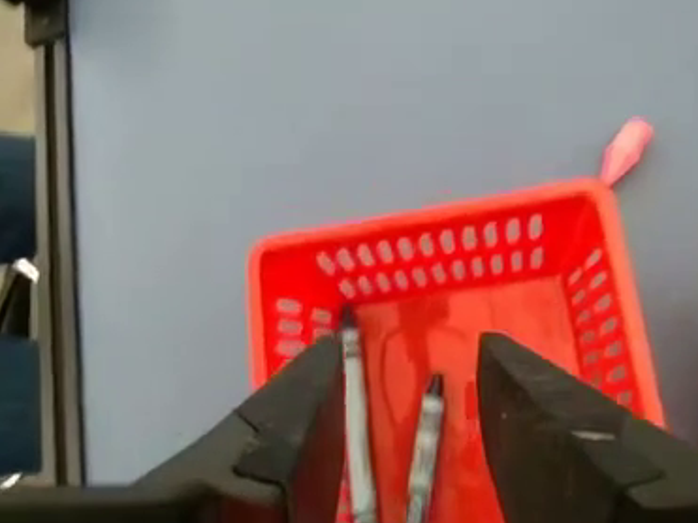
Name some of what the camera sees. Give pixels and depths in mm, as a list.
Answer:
- red basket (446, 281): 224 mm

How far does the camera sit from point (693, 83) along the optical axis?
22.9cm

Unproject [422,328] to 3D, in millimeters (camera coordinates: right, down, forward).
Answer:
(28, 25, 234)

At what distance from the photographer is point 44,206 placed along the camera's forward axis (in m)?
0.30

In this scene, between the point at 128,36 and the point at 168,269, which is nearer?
the point at 168,269

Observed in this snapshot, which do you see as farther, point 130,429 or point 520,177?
point 130,429

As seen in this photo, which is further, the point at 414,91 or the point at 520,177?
the point at 414,91

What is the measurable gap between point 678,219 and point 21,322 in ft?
3.46

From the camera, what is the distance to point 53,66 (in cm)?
32.0

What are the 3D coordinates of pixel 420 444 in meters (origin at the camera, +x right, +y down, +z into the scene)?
(0.026, 0.066, 0.221)

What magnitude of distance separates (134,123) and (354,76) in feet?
0.37

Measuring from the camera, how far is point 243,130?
28.0 centimetres

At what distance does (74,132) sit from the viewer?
308 mm

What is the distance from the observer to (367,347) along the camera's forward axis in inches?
9.40

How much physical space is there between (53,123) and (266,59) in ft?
0.39

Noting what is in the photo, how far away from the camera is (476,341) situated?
22.7 centimetres

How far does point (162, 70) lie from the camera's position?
0.30m

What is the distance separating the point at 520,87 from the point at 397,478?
16.1cm
